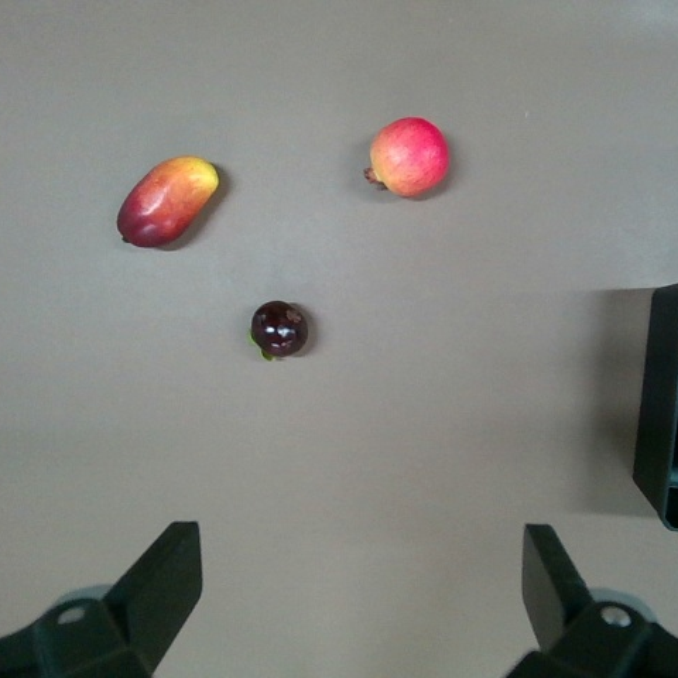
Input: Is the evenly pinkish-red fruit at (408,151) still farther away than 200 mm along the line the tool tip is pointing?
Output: yes
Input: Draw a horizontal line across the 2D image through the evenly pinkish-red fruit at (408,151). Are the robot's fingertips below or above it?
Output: The robot's fingertips appear below the evenly pinkish-red fruit at (408,151) in the 2D image.
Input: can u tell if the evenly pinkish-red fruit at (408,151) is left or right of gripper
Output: Right, I think.
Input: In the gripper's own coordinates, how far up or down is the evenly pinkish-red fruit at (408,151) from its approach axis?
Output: Go 216 mm up.
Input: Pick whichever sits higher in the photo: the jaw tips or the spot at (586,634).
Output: The jaw tips are higher in the photo.
